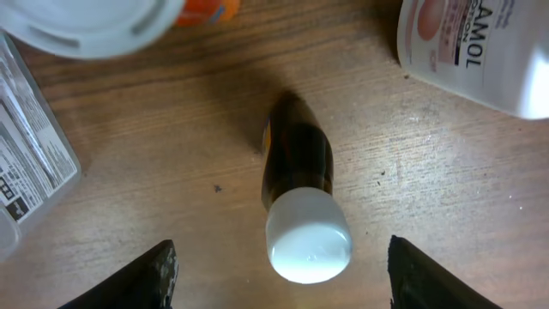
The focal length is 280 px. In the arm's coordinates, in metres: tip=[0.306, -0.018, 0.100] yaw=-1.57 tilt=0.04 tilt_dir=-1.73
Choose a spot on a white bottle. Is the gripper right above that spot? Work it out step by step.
White bottle: pixel (480, 51)
Spot straight below the gripper: (271, 255)
Gap right in the image: about 0.077 m
Gap up in the image: about 0.063 m
Image right, in the arm's axes = (cos(yaw), sin(yaw)) = (cos(-1.57), sin(-1.57)) = (0.001, -1.000)
Image up, in the arm's axes = (-sin(yaw), cos(yaw)) = (1.000, 0.001)
Move = gap right * image right + gap up * image up = 0.077 * (0.001, -1.000) + 0.063 * (1.000, 0.001) = (0.063, -0.077) m
Target = tip + move = (0.306, -0.018) + (0.063, -0.077) = (0.369, -0.095) m
Length of the move = sqrt(0.063^2 + (-0.077)^2) = 0.099 m
Lined up (within 0.02 m)? 0.099 >= 0.02, so no
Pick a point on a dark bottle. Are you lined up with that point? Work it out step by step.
Dark bottle: pixel (298, 163)
Spot straight below the gripper: (271, 255)
Gap right in the image: about 0.012 m
Gap up in the image: about 0.019 m
Image right, in the arm's axes = (cos(yaw), sin(yaw)) = (cos(-1.57), sin(-1.57)) = (0.001, -1.000)
Image up, in the arm's axes = (-sin(yaw), cos(yaw)) = (1.000, 0.001)
Move = gap right * image right + gap up * image up = 0.012 * (0.001, -1.000) + 0.019 * (1.000, 0.001) = (0.019, -0.012) m
Target = tip + move = (0.306, -0.018) + (0.019, -0.012) = (0.325, -0.030) m
Length of the move = sqrt(0.019^2 + (-0.012)^2) = 0.022 m
Lined up (within 0.02 m)? 0.022 >= 0.02, so no
